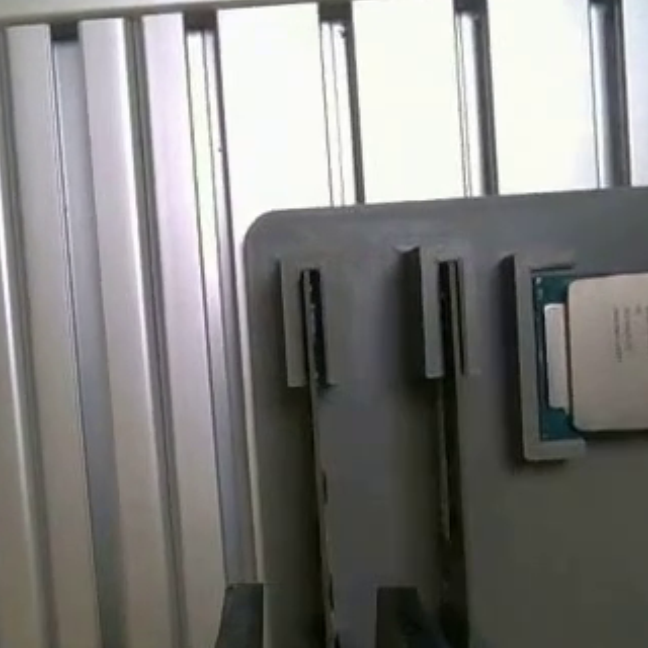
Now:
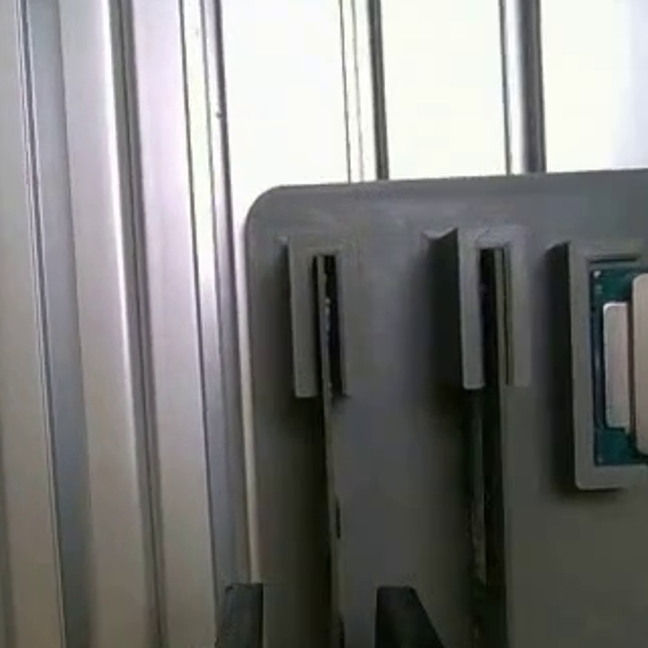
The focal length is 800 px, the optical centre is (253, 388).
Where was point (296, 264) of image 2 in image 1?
[287, 277]
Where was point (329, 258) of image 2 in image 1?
[314, 272]
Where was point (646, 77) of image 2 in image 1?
[582, 112]
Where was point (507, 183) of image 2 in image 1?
[462, 205]
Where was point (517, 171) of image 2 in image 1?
[473, 193]
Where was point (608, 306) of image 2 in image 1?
[548, 307]
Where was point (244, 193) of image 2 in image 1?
[242, 217]
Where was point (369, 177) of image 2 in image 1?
[349, 201]
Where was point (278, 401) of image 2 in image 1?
[273, 391]
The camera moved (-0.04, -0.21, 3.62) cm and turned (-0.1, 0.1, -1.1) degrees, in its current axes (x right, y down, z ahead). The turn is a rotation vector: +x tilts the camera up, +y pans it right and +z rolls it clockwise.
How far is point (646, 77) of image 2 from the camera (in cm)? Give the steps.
Match in image 1: (582, 112)
Lens distortion: small
Without the rotation = (582, 112) rotated by (0.1, -0.1, 1.1) degrees = (586, 117)
Disparity in x = 586 - 646 = -60 px
Pixels from centre = 586 - 253 = 333 px
Depth = (focal length × move right - pixels from centre × move ahead) / disparity = (800 × (-0.04) - 333 × 3.62) / (-60) = (-32 - 1205.46) / (-60) = -1237.46 / (-60) = 20.6 cm
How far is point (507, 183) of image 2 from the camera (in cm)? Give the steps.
Match in image 1: (462, 205)
Lens distortion: small
Without the rotation = (462, 205) rotated by (0.1, -0.1, 1.1) degrees = (464, 208)
Disparity in x = 464 - 507 = -43 px
Pixels from centre = 464 - 253 = 211 px
Depth = (focal length × move right - pixels from centre × move ahead) / disparity = (800 × (-0.04) - 211 × 3.62) / (-43) = (-32 - 763.82) / (-43) = -795.82 / (-43) = 18.5 cm
